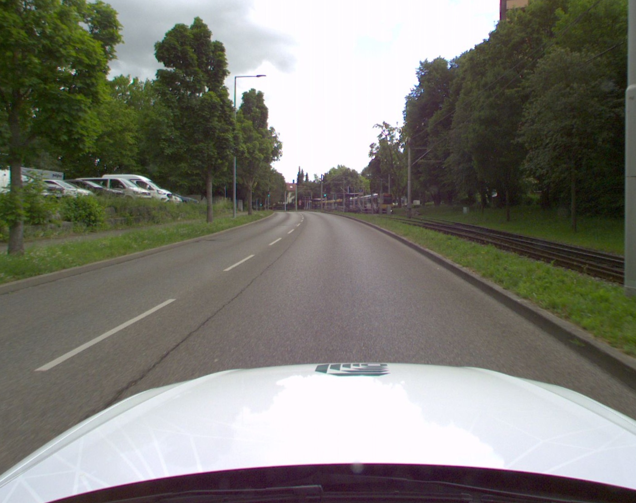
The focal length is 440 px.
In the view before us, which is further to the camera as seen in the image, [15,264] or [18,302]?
[15,264]

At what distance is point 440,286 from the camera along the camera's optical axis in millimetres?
7575

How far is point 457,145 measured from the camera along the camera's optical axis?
131 feet

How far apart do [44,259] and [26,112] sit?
3525mm

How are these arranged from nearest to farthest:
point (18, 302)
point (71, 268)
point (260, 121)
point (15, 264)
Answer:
point (18, 302), point (15, 264), point (71, 268), point (260, 121)

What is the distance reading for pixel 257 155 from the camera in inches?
1332

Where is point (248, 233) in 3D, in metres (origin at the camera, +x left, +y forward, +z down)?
(3.35, 21.82, -0.94)

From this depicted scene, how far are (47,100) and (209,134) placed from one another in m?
13.2

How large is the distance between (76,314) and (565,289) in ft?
22.5

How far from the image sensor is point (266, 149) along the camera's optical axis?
3477cm

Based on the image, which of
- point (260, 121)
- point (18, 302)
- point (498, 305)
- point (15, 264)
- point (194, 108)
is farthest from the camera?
point (260, 121)

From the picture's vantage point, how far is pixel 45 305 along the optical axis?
280 inches

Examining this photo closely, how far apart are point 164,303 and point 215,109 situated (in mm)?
17281

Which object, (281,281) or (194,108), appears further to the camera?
(194,108)

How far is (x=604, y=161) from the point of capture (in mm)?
24936

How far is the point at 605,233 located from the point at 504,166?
12.3m

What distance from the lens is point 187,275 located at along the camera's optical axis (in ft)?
31.7

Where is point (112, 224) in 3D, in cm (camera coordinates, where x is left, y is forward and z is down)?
(964, 2152, -136)

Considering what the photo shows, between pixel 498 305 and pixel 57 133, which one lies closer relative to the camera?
pixel 498 305

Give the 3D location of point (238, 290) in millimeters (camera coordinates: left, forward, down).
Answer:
(1354, 7841, 623)

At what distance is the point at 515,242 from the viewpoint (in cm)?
1712

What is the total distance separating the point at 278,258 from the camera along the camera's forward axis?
1197cm

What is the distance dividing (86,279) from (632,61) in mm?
10449
